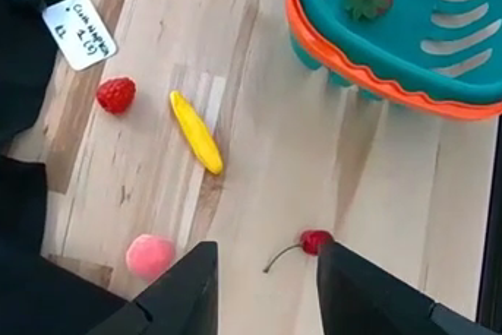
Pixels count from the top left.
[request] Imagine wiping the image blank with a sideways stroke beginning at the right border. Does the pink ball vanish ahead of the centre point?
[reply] no
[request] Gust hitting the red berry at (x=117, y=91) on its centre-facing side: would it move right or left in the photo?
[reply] left
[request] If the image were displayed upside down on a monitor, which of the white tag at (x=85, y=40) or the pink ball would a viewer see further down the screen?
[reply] the white tag
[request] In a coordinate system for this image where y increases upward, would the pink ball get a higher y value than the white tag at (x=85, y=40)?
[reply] no
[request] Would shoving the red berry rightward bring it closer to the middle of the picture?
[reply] yes
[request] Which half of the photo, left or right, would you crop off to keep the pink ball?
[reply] right
